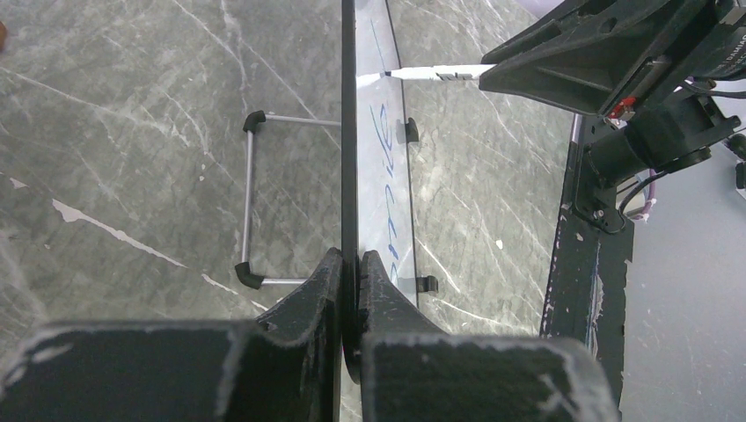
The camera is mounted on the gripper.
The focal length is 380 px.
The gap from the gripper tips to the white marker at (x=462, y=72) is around 17 centimeters.
